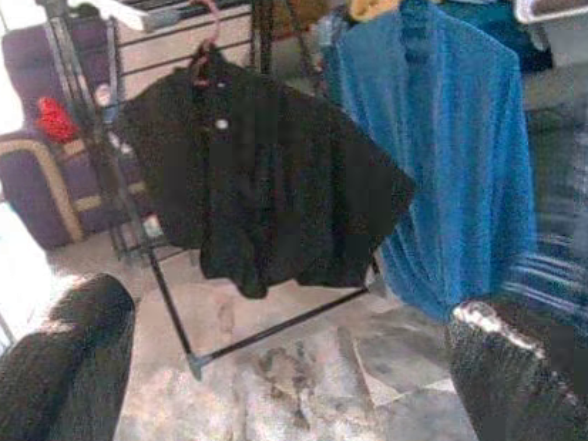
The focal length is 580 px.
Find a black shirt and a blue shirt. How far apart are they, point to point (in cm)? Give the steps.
Black shirt: at (255, 188), depth ≈ 86.6 cm
Blue shirt: at (440, 152), depth ≈ 95.1 cm
Gap in the image plane ≈ 31.4 cm
Depth gap = 95.1 − 86.6 = 8.5 cm
Straight-line distance = √(gap in the image plane² + depth gap²) = √(31.4² + 8.5²) = 32.5 cm
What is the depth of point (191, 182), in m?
0.879
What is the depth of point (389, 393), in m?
1.204
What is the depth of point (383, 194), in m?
0.847
